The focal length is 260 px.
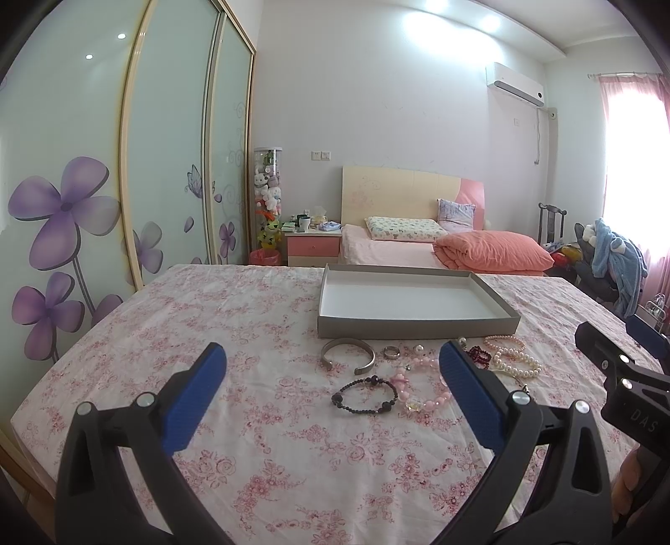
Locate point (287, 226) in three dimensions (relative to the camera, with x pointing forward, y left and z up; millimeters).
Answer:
(2152, 401, 401)

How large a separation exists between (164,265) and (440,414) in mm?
1266

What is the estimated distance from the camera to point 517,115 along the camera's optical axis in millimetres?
1993

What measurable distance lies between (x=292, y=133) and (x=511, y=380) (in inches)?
95.44

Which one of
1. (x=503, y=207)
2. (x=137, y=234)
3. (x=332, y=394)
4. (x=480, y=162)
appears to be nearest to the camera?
(x=332, y=394)

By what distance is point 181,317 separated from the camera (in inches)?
14.47

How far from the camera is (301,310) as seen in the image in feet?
1.38

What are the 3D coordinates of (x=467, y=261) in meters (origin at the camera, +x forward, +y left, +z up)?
(1.262, -0.720, 0.066)

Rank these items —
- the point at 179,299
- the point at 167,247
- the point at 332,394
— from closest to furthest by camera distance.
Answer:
1. the point at 332,394
2. the point at 179,299
3. the point at 167,247

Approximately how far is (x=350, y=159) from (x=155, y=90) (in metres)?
1.80

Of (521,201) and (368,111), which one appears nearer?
(368,111)

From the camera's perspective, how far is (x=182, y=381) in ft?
0.24

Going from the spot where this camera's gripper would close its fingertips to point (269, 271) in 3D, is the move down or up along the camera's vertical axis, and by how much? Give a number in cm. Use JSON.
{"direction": "up", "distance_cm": 4.1}

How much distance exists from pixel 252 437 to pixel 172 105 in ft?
4.67

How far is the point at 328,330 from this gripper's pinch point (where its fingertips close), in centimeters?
21.7

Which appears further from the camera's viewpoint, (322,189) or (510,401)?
(322,189)

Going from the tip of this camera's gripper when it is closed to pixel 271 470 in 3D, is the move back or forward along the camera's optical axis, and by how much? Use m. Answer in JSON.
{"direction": "forward", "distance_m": 0.034}

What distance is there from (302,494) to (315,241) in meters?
2.04

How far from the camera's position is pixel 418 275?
1.735 ft

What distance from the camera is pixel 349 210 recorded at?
2.31 meters

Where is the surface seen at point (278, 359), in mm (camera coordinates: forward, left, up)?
(303, 69, -106)

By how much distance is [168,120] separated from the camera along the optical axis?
35.64 inches

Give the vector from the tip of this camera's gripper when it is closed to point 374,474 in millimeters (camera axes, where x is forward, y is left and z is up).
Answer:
(33, -34, -132)

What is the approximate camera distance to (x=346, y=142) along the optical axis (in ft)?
7.10

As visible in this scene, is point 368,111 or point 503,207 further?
point 503,207

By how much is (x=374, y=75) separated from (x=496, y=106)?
56.11 inches

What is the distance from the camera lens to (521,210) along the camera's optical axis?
2.43 meters
